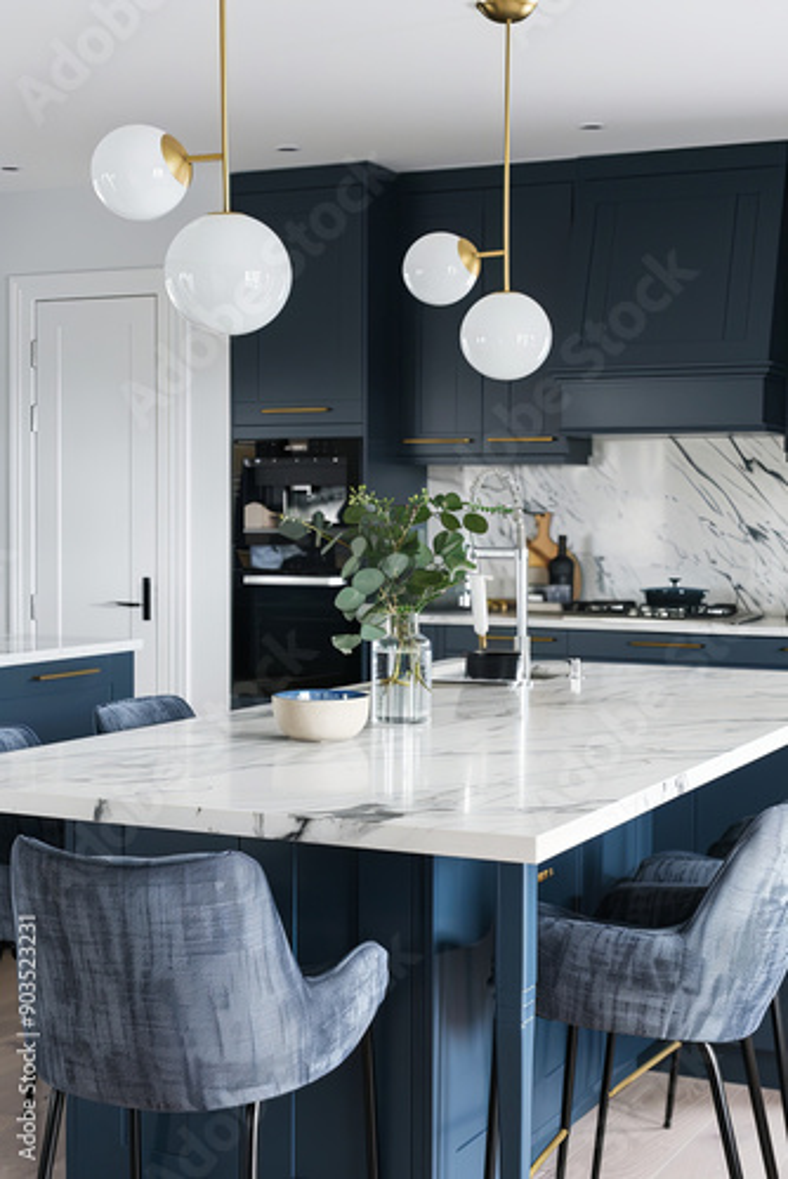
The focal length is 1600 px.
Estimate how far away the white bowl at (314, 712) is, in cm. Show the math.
Edge pixels: (272, 716), (369, 714)
Physical span ≈ 18.4 cm
Apparent span = √((369 - 272)² + (716 - 714)²) = 97 px
Distance from the camera = focal length × physical span / apparent span = 1600 × 18.4 / 97 = 303.5 cm
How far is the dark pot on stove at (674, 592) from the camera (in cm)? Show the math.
Edge pixels: (643, 591), (705, 596)
Physical span ≈ 24.0 cm
Apparent span = √((705 - 643)² + (596 - 591)²) = 62 px
Distance from the camera = focal length × physical span / apparent span = 1600 × 24.0 / 62 = 619.4 cm
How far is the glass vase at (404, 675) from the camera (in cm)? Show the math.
Edge pixels: (401, 617), (401, 723)
Physical span ≈ 22.0 cm
Apparent span = 723 - 617 = 106 px
Distance from the camera = focal length × physical span / apparent span = 1600 × 22.0 / 106 = 332.1 cm
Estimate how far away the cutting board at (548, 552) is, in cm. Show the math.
Edge pixels: (533, 517), (579, 599)
Physical span ≈ 38.3 cm
Apparent span = √((579 - 533)² + (599 - 517)²) = 94 px
Distance from the camera = focal length × physical span / apparent span = 1600 × 38.3 / 94 = 651.9 cm
